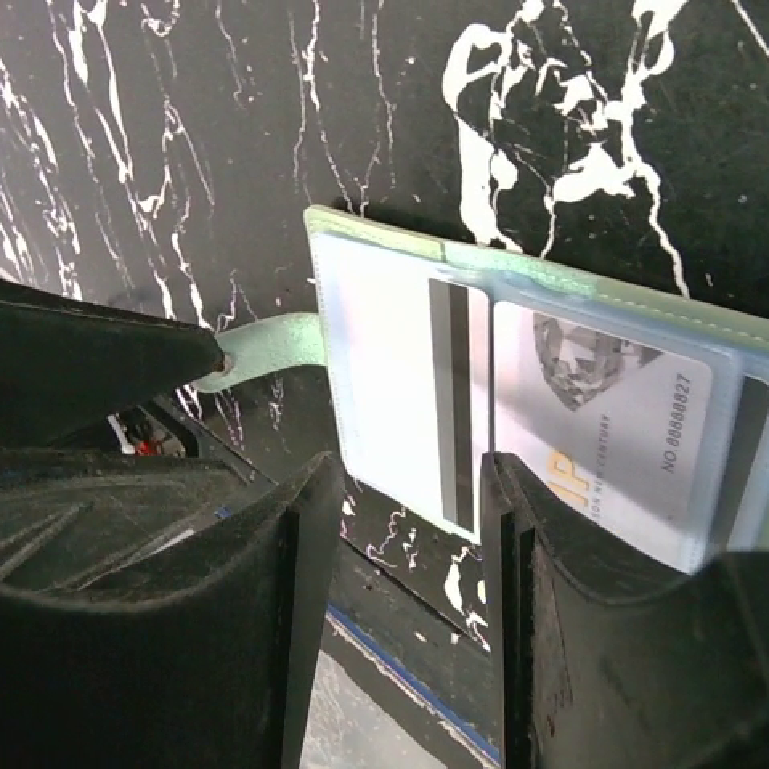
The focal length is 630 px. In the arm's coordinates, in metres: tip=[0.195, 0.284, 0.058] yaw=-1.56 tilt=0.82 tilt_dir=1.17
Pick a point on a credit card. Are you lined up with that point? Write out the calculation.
Credit card: at (601, 410)
Spot straight below the gripper: (495, 407)
Gap right in the image ≈ 0.030 m
Gap up in the image ≈ 0.015 m
Image right, in the arm's axes = (cos(yaw), sin(yaw)) = (cos(-1.56), sin(-1.56)) = (0.011, -1.000)
Image up, in the arm's axes = (-sin(yaw), cos(yaw)) = (1.000, 0.011)
Move = gap right * image right + gap up * image up = 0.030 * (0.011, -1.000) + 0.015 * (1.000, 0.011) = (0.015, -0.030) m
New position = tip + move = (0.195, 0.284) + (0.015, -0.030) = (0.210, 0.254) m
Length of the move = sqrt(0.015^2 + (-0.030)^2) = 0.034 m
Lined up (within 0.02 m)? 0.034 >= 0.02, so no
